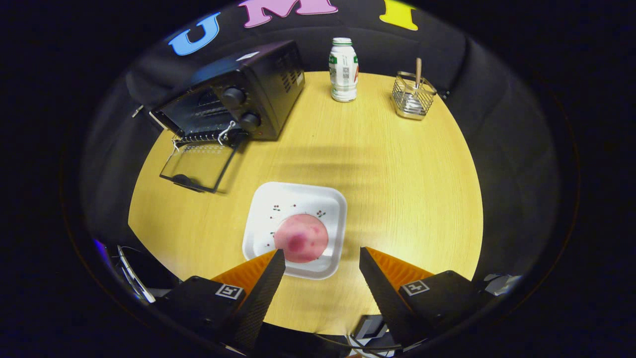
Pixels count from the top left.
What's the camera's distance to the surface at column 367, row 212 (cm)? 24.4
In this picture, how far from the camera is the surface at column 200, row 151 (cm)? 33.4
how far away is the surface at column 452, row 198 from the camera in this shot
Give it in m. 0.229
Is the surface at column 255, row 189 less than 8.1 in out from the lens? no
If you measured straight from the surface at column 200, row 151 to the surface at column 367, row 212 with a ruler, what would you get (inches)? 16.9
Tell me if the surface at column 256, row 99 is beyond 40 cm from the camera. no
